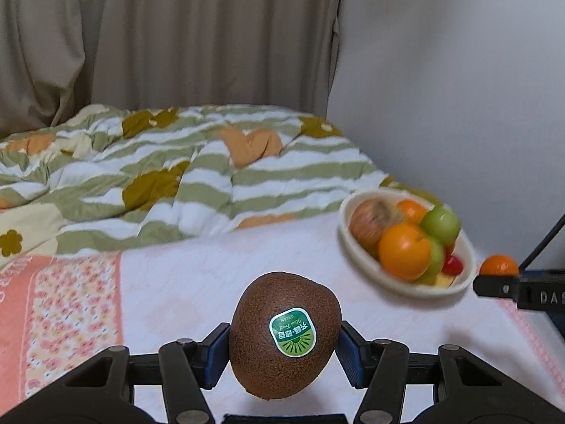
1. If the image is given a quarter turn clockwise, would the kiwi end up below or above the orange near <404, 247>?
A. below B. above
B.
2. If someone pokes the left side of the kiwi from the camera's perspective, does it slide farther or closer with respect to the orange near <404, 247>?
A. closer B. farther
A.
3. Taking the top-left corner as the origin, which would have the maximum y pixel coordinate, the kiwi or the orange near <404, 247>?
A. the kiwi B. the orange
A.
